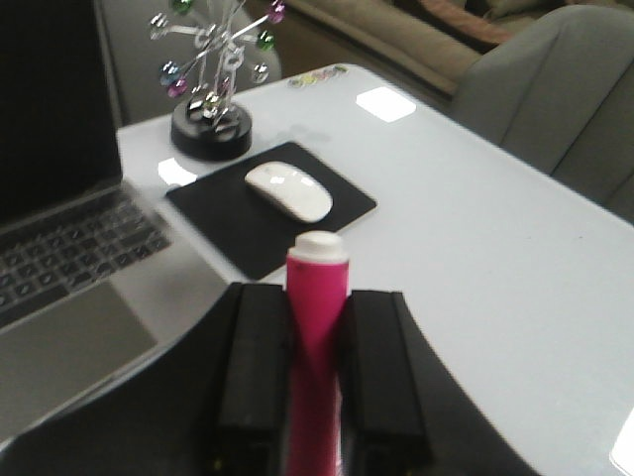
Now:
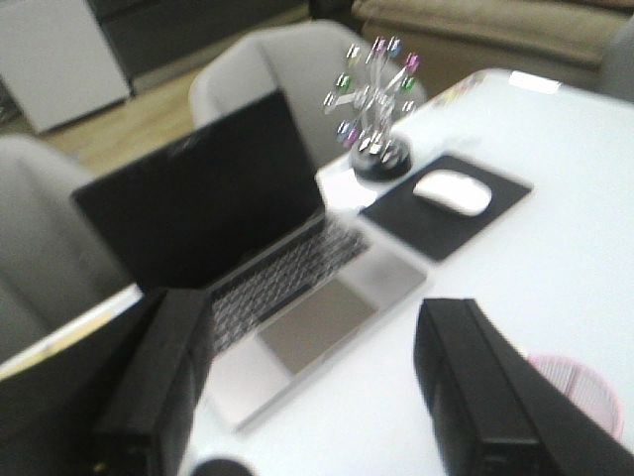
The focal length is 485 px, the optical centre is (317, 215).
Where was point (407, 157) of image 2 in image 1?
[246, 134]
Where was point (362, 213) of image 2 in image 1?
[169, 196]
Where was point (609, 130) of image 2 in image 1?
[461, 157]
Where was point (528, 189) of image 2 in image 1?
[374, 204]
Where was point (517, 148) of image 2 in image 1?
[369, 155]
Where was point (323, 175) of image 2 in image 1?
[130, 132]
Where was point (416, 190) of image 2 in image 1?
[247, 179]
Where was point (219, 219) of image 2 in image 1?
out of view
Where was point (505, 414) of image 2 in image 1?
on the gripper
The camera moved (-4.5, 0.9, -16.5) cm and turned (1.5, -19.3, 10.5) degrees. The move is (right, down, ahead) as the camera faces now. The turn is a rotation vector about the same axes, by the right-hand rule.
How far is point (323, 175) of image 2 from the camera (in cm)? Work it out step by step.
In image 1: (130, 132)
Lens distortion: small
Without the rotation = (130, 132) rotated by (-1.5, 19.3, -10.5) degrees = (292, 169)
Parallax in x = 292 − 323 = -31 px
Pixels from centre = 292 − 317 = -25 px
Depth = (focal length × move right − pixels from centre × move ahead) ÷ parallax = (485 × (-4.5) − (-25) × (-16.5)) ÷ (-31) = (-2182.5 − 412.5) ÷ (-31) = -2595 ÷ (-31) = 83.7 cm
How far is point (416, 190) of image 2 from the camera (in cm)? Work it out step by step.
In image 1: (247, 179)
Lens distortion: small
Without the rotation = (247, 179) rotated by (-1.5, 19.3, -10.5) degrees = (407, 190)
Parallax in x = 407 − 416 = -9 px, too small to triangulate
Depth ≈ 73.9 cm
